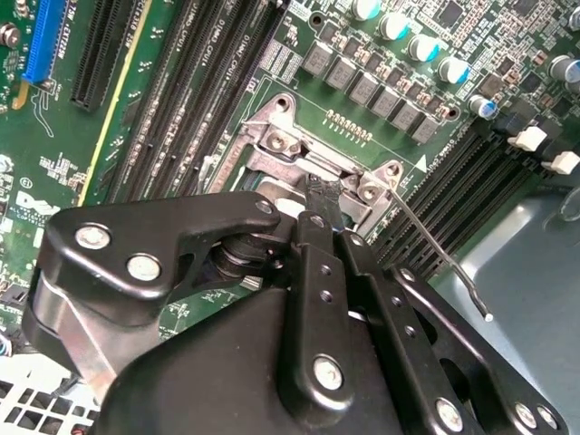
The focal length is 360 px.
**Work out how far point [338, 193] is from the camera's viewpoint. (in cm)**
Looks like 15.6 cm.

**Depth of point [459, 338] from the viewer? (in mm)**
I'd estimate 103 mm.

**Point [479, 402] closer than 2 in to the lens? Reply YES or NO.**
NO

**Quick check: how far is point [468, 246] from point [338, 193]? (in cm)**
Looks like 7.8 cm.

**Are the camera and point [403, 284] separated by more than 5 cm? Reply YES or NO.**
YES

